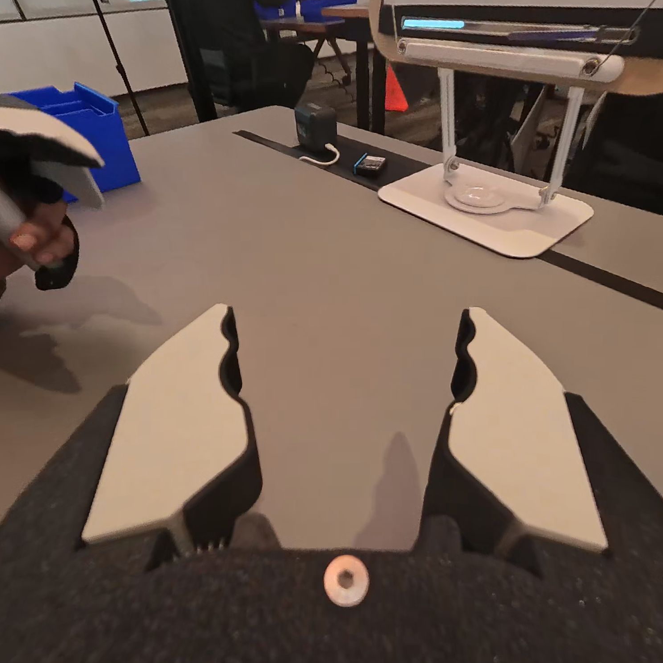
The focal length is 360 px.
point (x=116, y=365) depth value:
29.2cm
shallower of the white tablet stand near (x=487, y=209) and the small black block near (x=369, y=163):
the white tablet stand
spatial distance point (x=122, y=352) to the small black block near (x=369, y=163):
41.8cm
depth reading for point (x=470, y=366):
9.4cm
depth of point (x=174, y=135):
71.5cm
